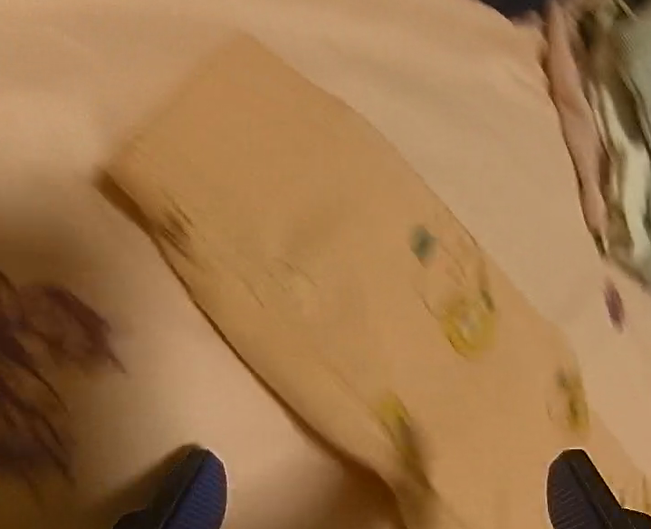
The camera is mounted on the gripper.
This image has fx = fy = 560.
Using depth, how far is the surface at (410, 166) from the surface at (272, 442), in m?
About 0.098 m
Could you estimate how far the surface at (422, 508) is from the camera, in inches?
About 5.2 in
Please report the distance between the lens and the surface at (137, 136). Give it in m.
About 0.114 m
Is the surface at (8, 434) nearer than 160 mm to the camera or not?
Yep
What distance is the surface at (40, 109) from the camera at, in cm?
About 10.1 cm
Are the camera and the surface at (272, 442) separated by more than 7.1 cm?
Yep
